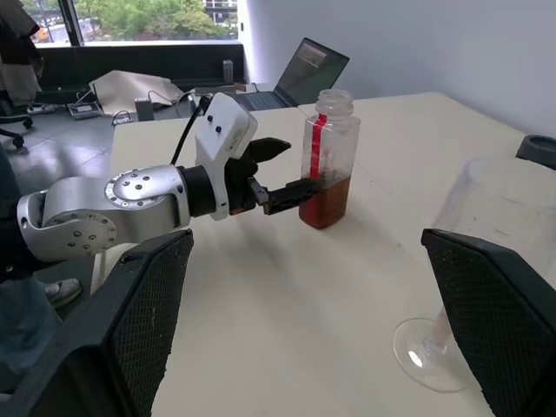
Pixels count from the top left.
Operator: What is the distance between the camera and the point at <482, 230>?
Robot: 20.2 centimetres
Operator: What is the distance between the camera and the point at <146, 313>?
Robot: 6.9 centimetres
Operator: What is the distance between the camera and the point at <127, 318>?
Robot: 6.1 centimetres
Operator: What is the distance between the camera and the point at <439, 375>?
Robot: 27.4 centimetres
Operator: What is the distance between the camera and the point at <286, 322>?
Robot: 31.0 centimetres
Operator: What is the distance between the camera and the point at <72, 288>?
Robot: 103.8 centimetres
